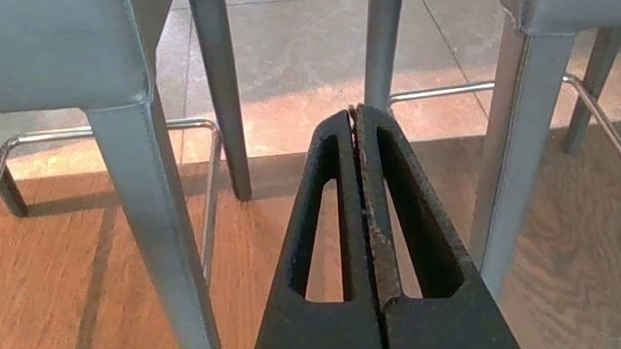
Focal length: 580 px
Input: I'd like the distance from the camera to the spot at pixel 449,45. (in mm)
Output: Approximately 1307 millimeters.
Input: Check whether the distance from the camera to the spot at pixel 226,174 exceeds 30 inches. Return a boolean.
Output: true
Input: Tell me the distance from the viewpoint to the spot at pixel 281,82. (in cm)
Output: Approximately 123.6 centimeters.
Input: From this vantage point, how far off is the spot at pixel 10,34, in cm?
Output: Estimated at 30.1 centimeters.
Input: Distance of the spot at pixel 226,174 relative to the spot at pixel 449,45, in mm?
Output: About 613 millimeters, straight-line.
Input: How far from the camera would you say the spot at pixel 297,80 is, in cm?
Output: 123.9 centimeters or so.
